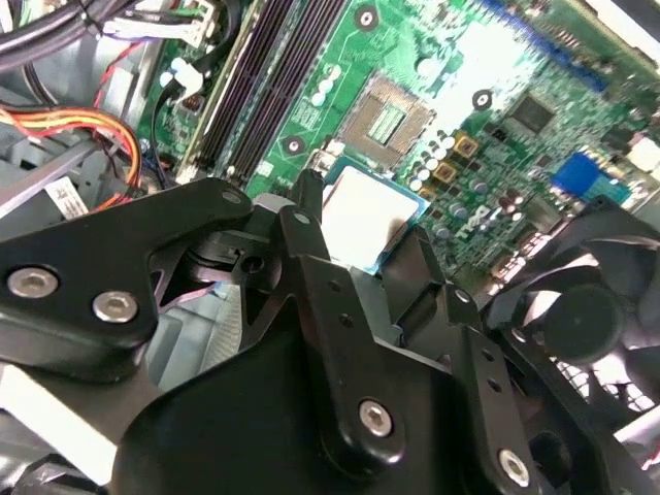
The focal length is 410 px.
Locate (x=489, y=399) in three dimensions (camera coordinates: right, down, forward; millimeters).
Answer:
(31, 30, 79)

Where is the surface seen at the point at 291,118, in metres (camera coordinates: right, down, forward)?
(-0.021, -0.070, 0.223)

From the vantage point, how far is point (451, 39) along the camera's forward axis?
0.203 m

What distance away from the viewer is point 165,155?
9.17 inches

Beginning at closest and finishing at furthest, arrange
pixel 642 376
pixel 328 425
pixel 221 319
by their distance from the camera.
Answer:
pixel 328 425
pixel 642 376
pixel 221 319

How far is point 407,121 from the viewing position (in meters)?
0.224

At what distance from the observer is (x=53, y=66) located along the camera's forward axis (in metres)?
0.222

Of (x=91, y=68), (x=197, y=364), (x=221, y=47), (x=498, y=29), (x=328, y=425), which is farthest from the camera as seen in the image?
(x=197, y=364)

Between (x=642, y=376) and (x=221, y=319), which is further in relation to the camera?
(x=221, y=319)

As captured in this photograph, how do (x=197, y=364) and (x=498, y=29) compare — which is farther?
(x=197, y=364)

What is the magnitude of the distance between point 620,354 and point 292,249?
0.144 m

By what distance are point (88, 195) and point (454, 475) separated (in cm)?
26.0

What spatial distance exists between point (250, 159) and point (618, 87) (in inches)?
7.42

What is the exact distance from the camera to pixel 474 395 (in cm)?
7.9

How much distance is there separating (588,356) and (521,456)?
121 mm

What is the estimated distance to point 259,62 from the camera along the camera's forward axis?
20.6cm

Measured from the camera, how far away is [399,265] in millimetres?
147

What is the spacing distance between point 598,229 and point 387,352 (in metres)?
0.155

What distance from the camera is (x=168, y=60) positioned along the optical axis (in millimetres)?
206

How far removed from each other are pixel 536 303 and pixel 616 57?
0.118 m

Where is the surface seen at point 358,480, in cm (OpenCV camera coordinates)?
(0.4, 3.4, 5.9)

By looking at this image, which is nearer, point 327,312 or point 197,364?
point 327,312

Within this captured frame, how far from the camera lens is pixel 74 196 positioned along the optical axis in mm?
207
